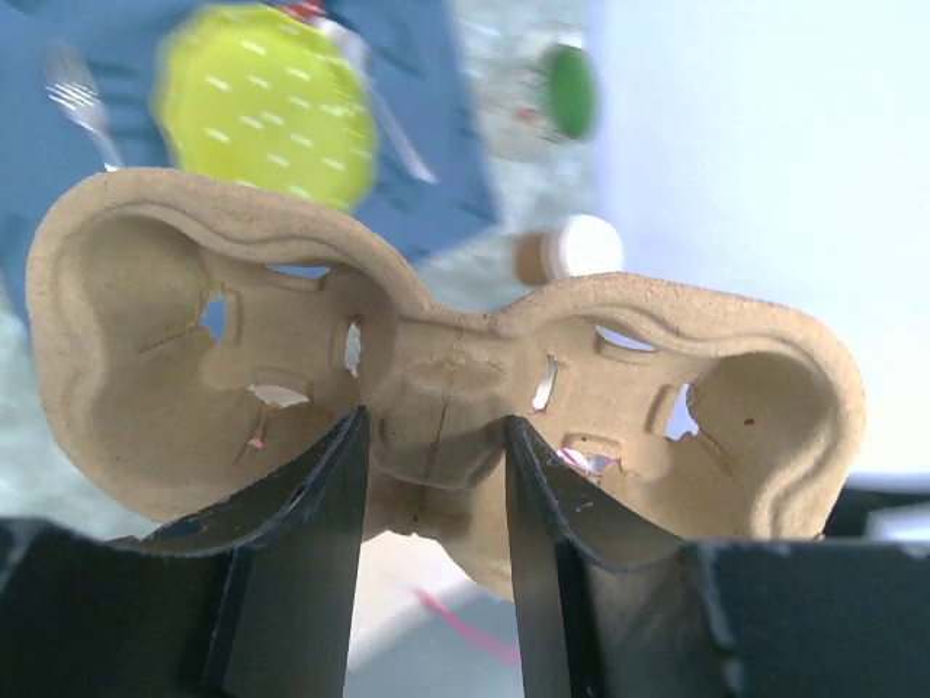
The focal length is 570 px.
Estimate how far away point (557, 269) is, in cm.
65.7
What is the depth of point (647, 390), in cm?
17.9
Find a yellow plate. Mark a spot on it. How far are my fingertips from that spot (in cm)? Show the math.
Where the fingertips would meet: pixel (440, 420), depth ~ 14.9 cm
Yellow plate: pixel (259, 105), depth ~ 51.2 cm
Ahead = object depth - fingertip depth = 51.2 - 14.9 = 36.3 cm
Right of the fingertips ~ -17.9 cm
Down from the fingertips ~ -24.2 cm
Straight-line distance = sqrt(ahead**2 + right**2 + down**2) = sqrt(36.3**2 + (-17.9)**2 + (-24.2)**2) = 47.2 cm
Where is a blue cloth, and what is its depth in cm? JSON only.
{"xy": [47, 153], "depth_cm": 41.2}
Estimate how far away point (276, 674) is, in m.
0.074
